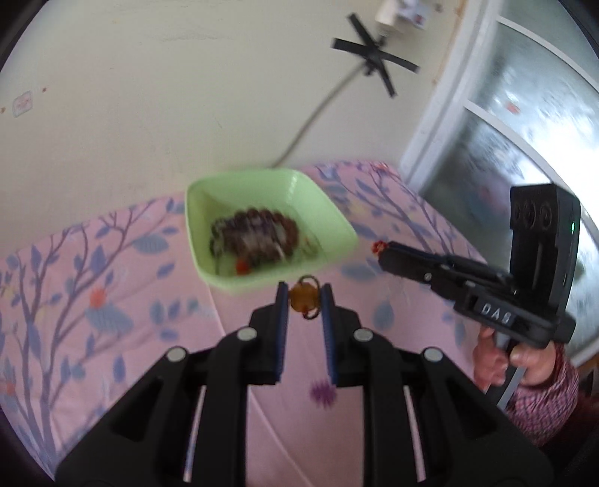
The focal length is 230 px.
[request] The point at (202,185) to the amber pendant at (302,295), how far (mm)?
[reply] 226
[request] The pink flower-print cloth at (112,300) vs the amber pendant at (302,295): is the first one nearer the camera? (Y/N)
[reply] N
[request] Which one's nearer, the green tray at (339,229) or the point at (322,114)?
[reply] green tray at (339,229)
[request] Please determine how far apart the green tray at (339,229) and the pink flower-print cloth at (112,300) are. Report lengths in mm.
[reply] 280
[request] how far is the point at (266,165) from the point at (152,229) in real life
Report lengths in mm.
[reply] 203
[request] Tell me how far it is between the point at (322,114) and the point at (461,302). Report lengths in mm.
[reply] 339
[request] From where the camera stands, is the point at (266,165) or the point at (461,302) closer?
[reply] point at (461,302)
